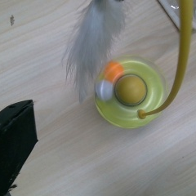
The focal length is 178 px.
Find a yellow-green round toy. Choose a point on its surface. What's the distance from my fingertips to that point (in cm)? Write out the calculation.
Where the fingertips would meet: pixel (118, 109), depth ~ 11.4 cm
Yellow-green round toy: pixel (131, 91), depth ~ 20.4 cm
Ahead = object depth - fingertip depth = 20.4 - 11.4 = 9.0 cm
Right of the fingertips ~ 2.4 cm
Down from the fingertips ~ -1.5 cm
Total distance = sqrt(ahead**2 + right**2 + down**2) = sqrt(9.0**2 + 2.4**2 + (-1.5)**2) = 9.4 cm
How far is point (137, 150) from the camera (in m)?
0.253
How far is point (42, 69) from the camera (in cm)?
25.6
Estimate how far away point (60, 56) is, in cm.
25.9
